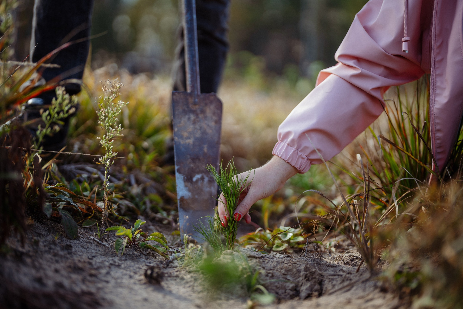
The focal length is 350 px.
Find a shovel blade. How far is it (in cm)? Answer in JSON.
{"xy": [196, 155], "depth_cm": 72.0}
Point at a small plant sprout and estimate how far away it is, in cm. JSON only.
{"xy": [109, 129], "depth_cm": 61.2}
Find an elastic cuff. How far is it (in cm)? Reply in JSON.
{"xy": [292, 156], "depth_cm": 56.0}
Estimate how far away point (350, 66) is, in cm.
58.4
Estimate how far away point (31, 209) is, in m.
0.554
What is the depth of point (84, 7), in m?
0.782
